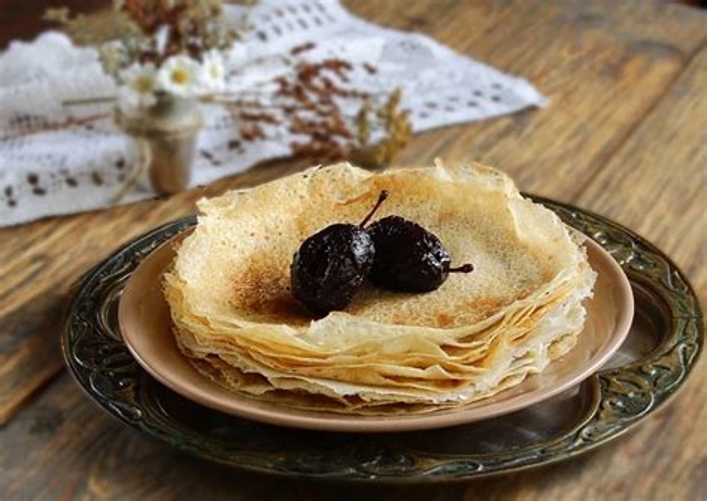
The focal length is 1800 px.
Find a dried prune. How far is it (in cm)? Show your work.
Location: (333, 264)
Edges: (305, 303), (387, 193)
Size in the image = √((387 − 305)² + (303 − 193)²) = 137 px
Physical size ≈ 5.3 cm
Distance from the camera = focal length × physical size ÷ size in the image = 1800 × 5.3 ÷ 137 = 69.6 cm
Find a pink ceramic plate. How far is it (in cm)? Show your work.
Location: (203, 391)
Edges: (136, 355), (615, 351)
Size in the image = √((615 − 136)² + (355 − 351)²) = 479 px
Physical size ≈ 18.5 cm
Distance from the camera = focal length × physical size ÷ size in the image = 1800 × 18.5 ÷ 479 = 69.5 cm
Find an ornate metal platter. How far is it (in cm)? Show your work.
Location: (403, 452)
Edges: (90, 394), (689, 372)
Size in the image = √((689 − 90)² + (394 − 372)²) = 599 px
Physical size ≈ 22.8 cm
Distance from the camera = focal length × physical size ÷ size in the image = 1800 × 22.8 ÷ 599 = 68.5 cm
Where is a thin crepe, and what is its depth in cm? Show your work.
Location: (379, 322)
Edges: (167, 298), (591, 287)
Size in the image = √((591 − 167)² + (298 − 287)²) = 424 px
Physical size ≈ 16.3 cm
Distance from the camera = focal length × physical size ÷ size in the image = 1800 × 16.3 ÷ 424 = 69.2 cm
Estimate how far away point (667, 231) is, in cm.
86.9
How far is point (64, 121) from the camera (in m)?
1.10
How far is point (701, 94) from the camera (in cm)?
105.7
